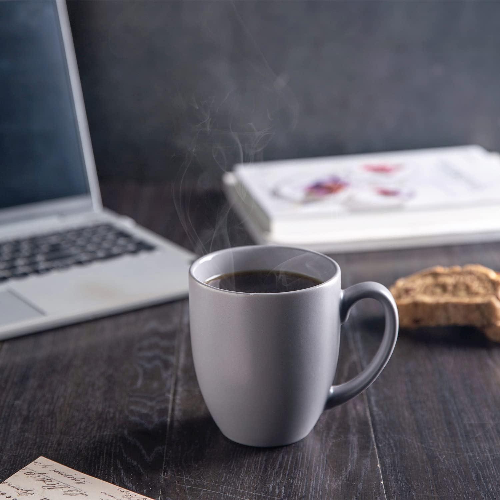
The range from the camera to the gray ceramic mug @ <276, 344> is 49.7 cm.
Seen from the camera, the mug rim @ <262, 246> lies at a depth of 55.7 cm.
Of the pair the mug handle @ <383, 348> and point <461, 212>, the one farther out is point <461, 212>.
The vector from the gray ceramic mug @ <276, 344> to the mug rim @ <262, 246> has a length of 8.1 cm.
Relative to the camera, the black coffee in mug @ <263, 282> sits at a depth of 54.6 cm.
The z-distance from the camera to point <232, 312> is 49.5 cm.
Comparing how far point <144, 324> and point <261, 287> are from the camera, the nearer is point <261, 287>.
